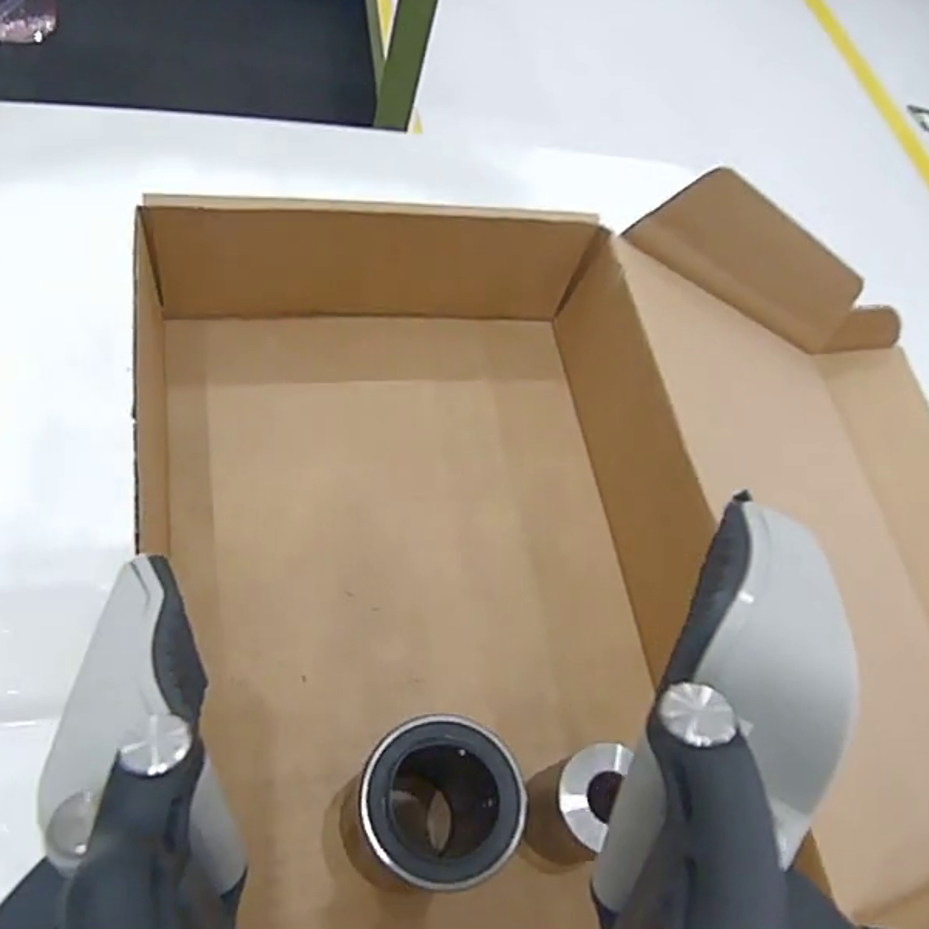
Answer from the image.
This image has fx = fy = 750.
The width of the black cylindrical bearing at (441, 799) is 0.051 m.
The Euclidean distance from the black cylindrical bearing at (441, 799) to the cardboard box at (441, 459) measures 0.160 m.
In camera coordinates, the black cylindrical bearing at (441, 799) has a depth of 0.266 m.
